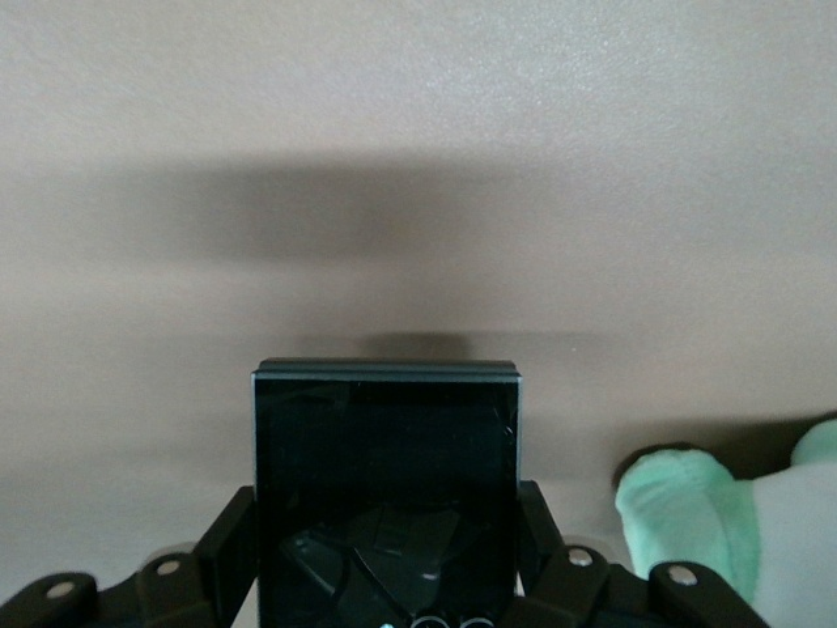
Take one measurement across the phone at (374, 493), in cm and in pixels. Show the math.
Real span ~ 7.1 cm
Endpoints: (256, 493), (515, 493)
Apparent span = 515 - 256 = 259 px
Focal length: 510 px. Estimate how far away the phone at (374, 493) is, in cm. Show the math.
Depth = focal length * real span / apparent span = 510 * 7.1 / 259 = 14.0 cm
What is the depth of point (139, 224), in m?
0.161
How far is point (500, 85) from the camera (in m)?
0.143
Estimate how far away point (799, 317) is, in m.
0.162
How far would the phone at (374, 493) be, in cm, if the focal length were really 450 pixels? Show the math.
Depth = focal length * real span / apparent span = 450 * 7.1 / 259 = 12.3 cm
